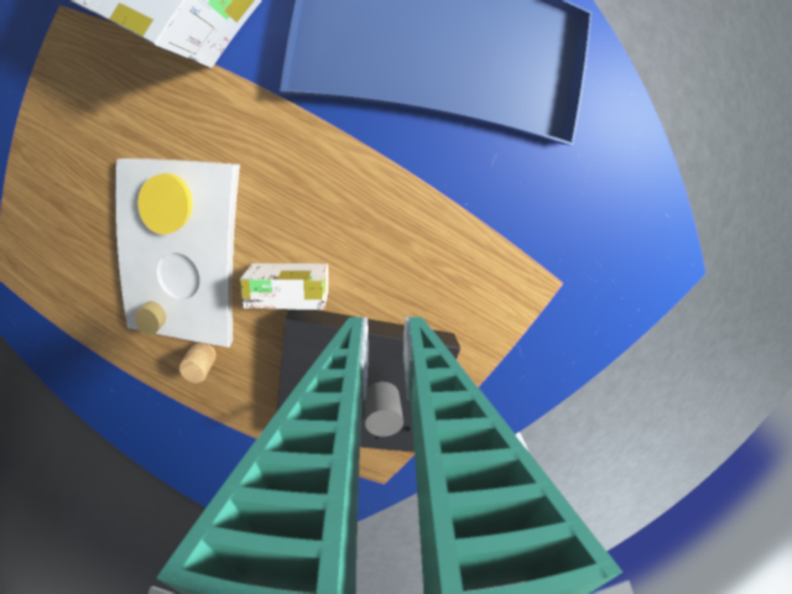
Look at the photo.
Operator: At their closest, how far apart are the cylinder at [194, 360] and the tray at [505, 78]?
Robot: Approximately 235 mm.
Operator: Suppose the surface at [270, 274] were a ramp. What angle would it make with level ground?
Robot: Approximately 89°.
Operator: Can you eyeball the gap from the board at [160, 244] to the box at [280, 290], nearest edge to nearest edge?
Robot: Approximately 19 mm.
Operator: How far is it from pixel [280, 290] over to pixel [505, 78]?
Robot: Approximately 243 mm.
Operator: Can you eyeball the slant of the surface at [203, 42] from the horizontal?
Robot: Approximately 90°.
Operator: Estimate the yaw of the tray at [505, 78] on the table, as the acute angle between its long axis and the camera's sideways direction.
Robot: Approximately 9°.
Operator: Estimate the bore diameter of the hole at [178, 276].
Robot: Approximately 44 mm.
